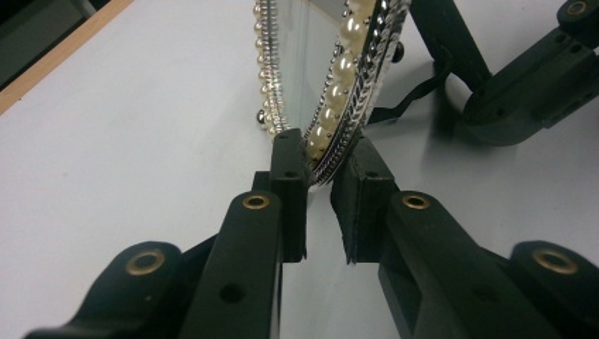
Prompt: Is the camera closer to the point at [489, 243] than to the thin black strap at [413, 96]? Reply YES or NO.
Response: YES

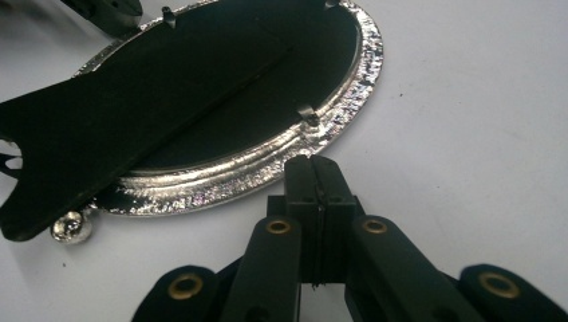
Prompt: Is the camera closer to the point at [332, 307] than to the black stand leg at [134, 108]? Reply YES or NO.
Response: YES

